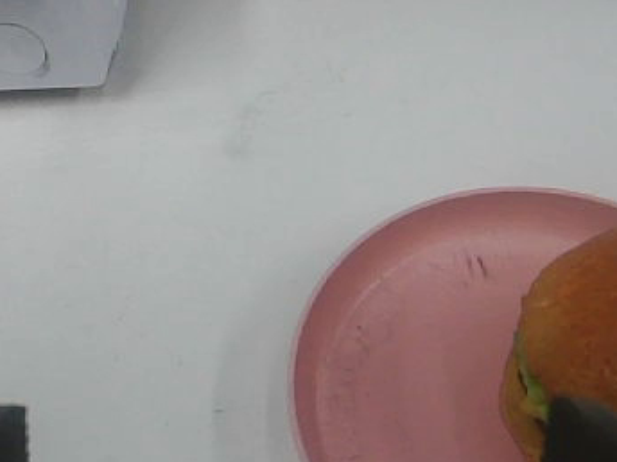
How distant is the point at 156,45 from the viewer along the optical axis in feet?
1.900

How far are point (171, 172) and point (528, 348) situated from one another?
0.799ft

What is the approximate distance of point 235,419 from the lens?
40.3 centimetres

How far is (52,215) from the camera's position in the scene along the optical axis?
0.487 metres

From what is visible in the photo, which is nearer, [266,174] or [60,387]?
[60,387]

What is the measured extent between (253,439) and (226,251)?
11.0 centimetres

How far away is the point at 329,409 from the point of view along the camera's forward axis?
39.8 cm

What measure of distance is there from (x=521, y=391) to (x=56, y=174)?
0.289 metres

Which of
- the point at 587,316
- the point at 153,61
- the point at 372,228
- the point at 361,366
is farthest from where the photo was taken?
the point at 153,61

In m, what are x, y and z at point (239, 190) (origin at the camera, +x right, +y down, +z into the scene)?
(-0.038, -0.022, 0.494)

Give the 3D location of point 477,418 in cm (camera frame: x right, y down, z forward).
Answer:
(7.4, 8.2, 39.6)

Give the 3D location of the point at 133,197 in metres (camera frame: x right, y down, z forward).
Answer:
(-0.097, -0.018, 0.493)

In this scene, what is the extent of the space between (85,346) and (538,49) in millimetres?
333

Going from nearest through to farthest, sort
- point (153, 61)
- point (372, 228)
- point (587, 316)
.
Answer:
point (587, 316) → point (372, 228) → point (153, 61)

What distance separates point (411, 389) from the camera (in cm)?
40.7

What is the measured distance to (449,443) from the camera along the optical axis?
38.9 centimetres

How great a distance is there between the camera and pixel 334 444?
0.389m

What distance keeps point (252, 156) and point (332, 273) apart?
4.85 inches

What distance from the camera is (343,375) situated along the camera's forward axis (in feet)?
1.341

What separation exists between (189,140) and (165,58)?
79mm

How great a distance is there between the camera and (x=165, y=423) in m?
0.403

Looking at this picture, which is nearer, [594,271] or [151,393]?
[594,271]

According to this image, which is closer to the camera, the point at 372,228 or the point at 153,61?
the point at 372,228
